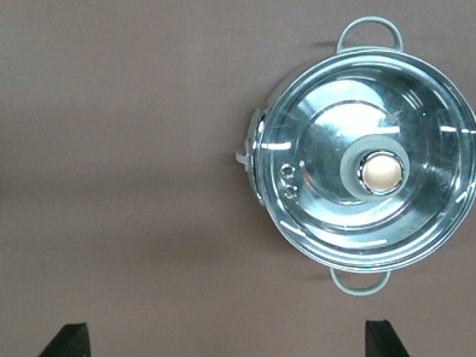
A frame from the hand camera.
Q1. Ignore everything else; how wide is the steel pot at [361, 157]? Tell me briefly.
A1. About 0.244 m, judging by the image.

